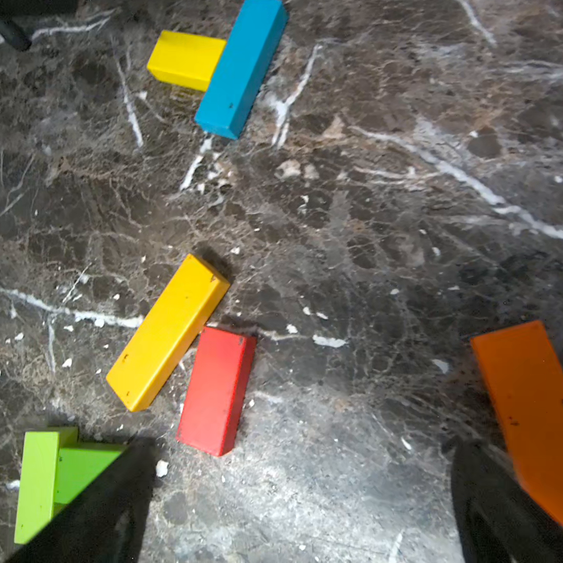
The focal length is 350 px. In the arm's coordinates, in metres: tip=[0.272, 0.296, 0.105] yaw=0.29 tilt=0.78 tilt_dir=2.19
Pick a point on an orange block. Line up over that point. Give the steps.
Orange block: at (542, 427)
Spot straight below the gripper: (350, 415)
Gap right in the image ~ 0.083 m
Gap up in the image ~ 0.000 m
Image right, in the arm's axes = (cos(yaw), sin(yaw)) = (cos(0.29), sin(0.29)) = (0.958, 0.286)
Image up, in the arm's axes = (-sin(yaw), cos(yaw)) = (-0.286, 0.958)
Move = gap right * image right + gap up * image up = 0.083 * (0.958, 0.286) + 0.000 * (-0.286, 0.958) = (0.080, 0.024) m
Target = tip + move = (0.272, 0.296) + (0.080, 0.024) = (0.352, 0.320) m
Length of the move = sqrt(0.080**2 + 0.024**2) = 0.084 m
Lined up before moving (within 0.02 m)? 0.084 >= 0.02, so no
